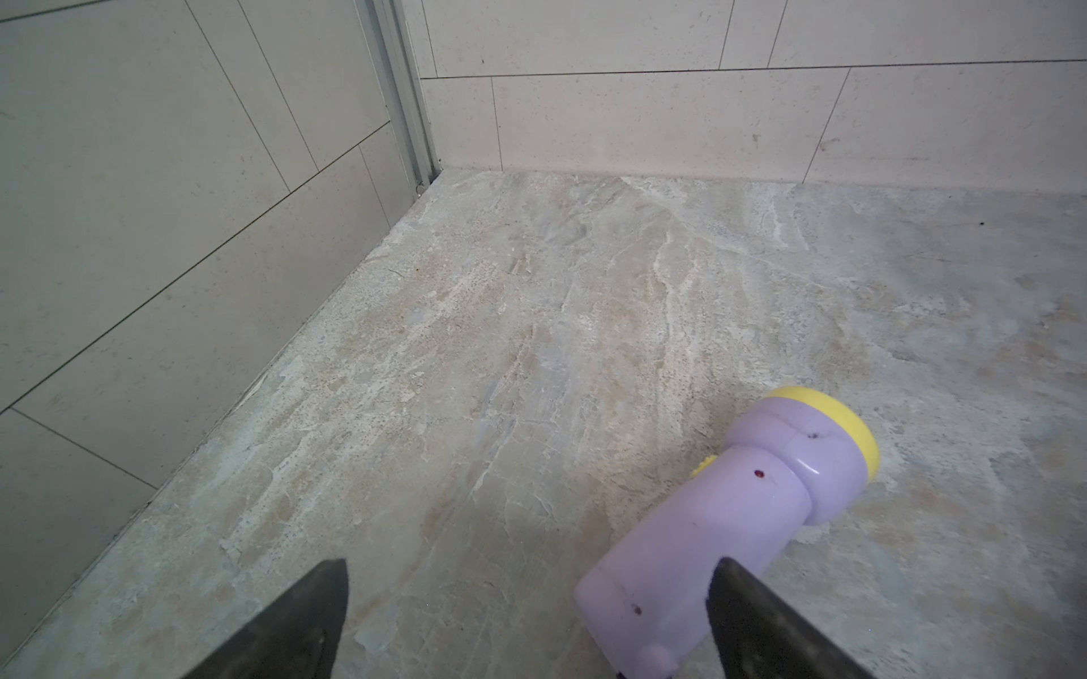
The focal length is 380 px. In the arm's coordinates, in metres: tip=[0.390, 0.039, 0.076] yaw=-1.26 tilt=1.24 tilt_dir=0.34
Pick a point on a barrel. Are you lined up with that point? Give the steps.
Barrel: at (724, 529)
Going straight down, the gripper lands at: (544, 631)
Gap right in the picture: about 0.063 m
Gap up in the picture: about 0.020 m
Picture right, in the arm's axes = (cos(yaw), sin(yaw)) = (cos(-1.26), sin(-1.26)) = (0.306, -0.952)
Picture up, in the arm's axes = (-sin(yaw), cos(yaw)) = (0.952, 0.306)
Move = gap right * picture right + gap up * picture up = 0.063 * (0.306, -0.952) + 0.020 * (0.952, 0.306) = (0.038, -0.054) m
Goal = tip + move = (0.390, 0.039) + (0.038, -0.054) = (0.428, -0.015) m
Distance to move = sqrt(0.038^2 + (-0.054)^2) = 0.066 m
Lined up (within 0.02 m)? 0.066 >= 0.02, so no
